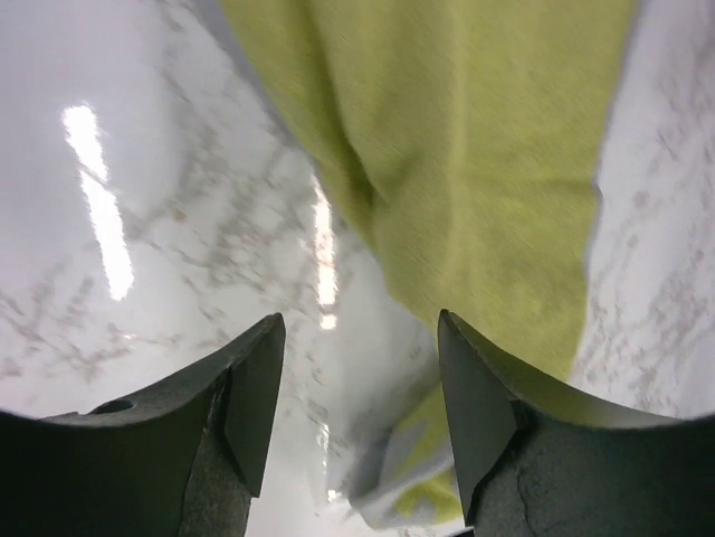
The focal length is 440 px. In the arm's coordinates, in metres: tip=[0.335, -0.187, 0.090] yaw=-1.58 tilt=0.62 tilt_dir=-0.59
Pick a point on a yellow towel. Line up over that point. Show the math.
Yellow towel: at (448, 116)
Spot straight below the gripper: (304, 255)
Gap right in the picture ≈ 0.050 m
Gap up in the picture ≈ 0.065 m
Picture right, in the arm's axes = (cos(yaw), sin(yaw)) = (cos(-1.58), sin(-1.58)) = (-0.009, -1.000)
Picture up, in the arm's axes = (-sin(yaw), cos(yaw)) = (1.000, -0.009)
Move = gap right × picture right + gap up × picture up = 0.050 × (-0.009, -1.000) + 0.065 × (1.000, -0.009) = (0.065, -0.051) m
Target = tip + move = (0.335, -0.187) + (0.065, -0.051) = (0.400, -0.238) m
Distance to move = √(0.065² + (-0.051)²) = 0.083 m
Lined up already (within 0.02 m)? 0.083 ≥ 0.02, so no
